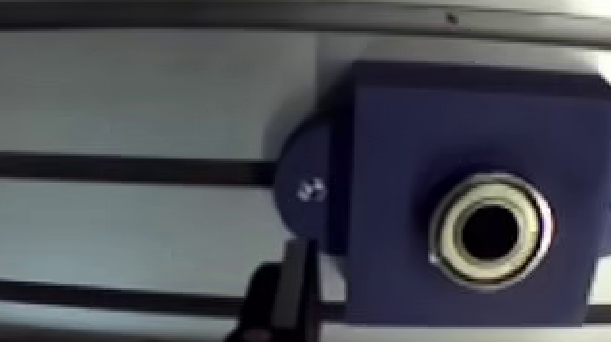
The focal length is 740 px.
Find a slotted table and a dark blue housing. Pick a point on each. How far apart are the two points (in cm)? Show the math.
Slotted table: at (39, 72), depth ≈ 20.9 cm
Dark blue housing: at (398, 148), depth ≈ 19.5 cm
Offset in the image plane ≈ 11.2 cm
Depth offset = 20.9 - 19.5 = 1.4 cm
Total distance = sqrt(offset in the image plane^2 + depth offset^2) = sqrt(11.2^2 + 1.4^2) = 11.3 cm
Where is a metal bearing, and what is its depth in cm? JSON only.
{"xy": [494, 229], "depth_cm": 19.9}
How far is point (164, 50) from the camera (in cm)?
20.8
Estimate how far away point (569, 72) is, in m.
0.212
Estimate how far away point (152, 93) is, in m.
0.214
